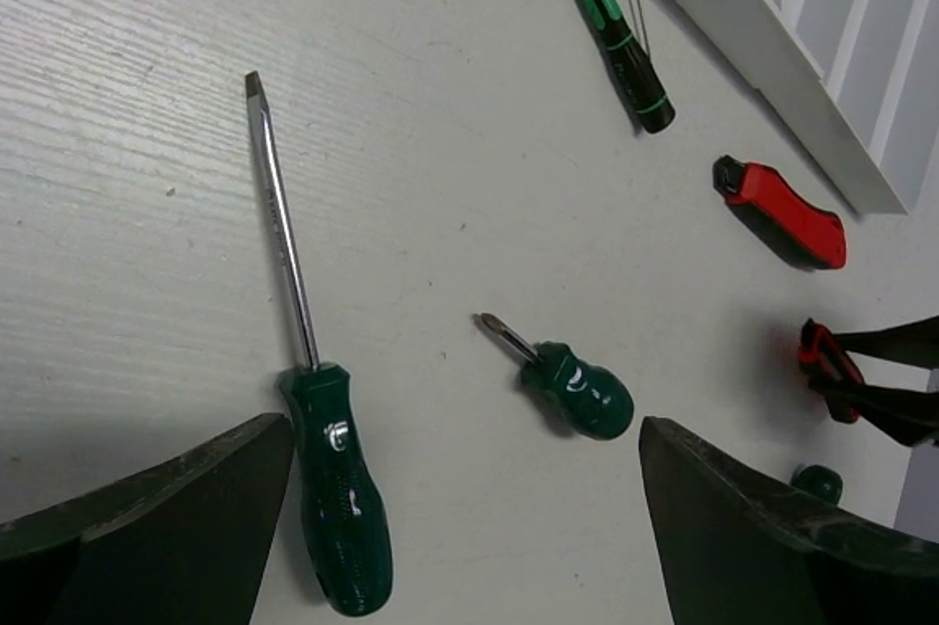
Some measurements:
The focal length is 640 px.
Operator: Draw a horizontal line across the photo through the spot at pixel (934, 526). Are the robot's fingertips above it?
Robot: Yes
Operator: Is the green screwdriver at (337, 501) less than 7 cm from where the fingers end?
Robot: No
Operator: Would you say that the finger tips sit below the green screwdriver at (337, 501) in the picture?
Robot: No
